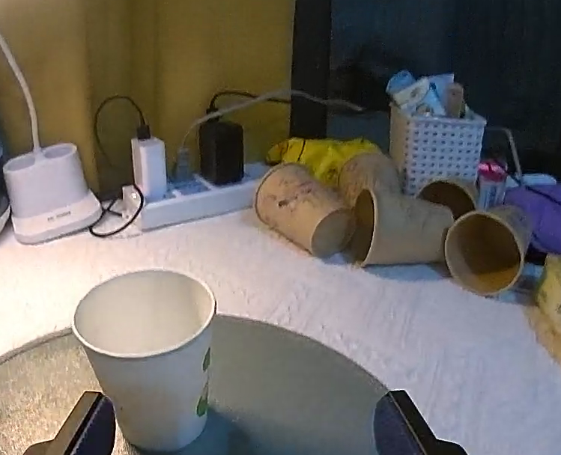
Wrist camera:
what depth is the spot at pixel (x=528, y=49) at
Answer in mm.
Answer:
Close to 818 mm.
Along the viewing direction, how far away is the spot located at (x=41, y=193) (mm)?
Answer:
That's 483 mm.
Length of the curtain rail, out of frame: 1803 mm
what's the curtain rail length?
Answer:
1803 mm
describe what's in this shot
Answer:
A white paper cup stands on a round grey surface between the gripper fingers, with tipped-over brown cups, a white basket and a power strip with chargers on the white cloth behind it.
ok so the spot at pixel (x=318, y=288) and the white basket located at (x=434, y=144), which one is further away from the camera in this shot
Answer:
Farther: the white basket located at (x=434, y=144)
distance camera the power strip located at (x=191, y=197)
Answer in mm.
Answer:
I'd estimate 526 mm.
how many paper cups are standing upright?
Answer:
just one
